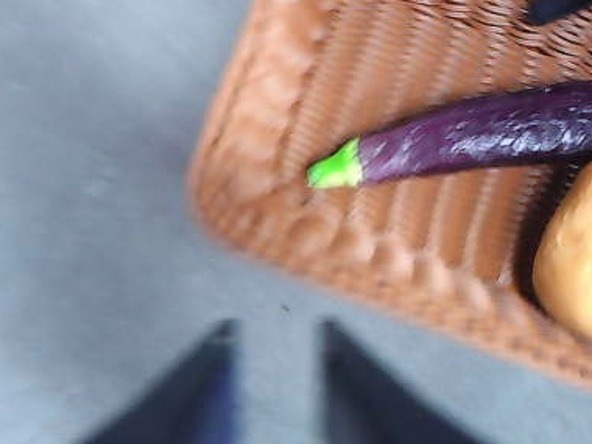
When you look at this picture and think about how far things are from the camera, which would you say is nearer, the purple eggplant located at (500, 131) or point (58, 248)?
The purple eggplant located at (500, 131) is nearer the lens.
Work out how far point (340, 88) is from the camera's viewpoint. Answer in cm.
Around 43.5 cm.
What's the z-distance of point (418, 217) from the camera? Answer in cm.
42.7 cm, roughly.
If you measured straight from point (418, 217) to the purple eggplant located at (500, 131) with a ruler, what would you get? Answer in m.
About 0.073 m.
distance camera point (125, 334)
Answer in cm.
I'd say 48.6 cm.
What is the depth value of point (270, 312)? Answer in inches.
About 18.7 in from the camera.
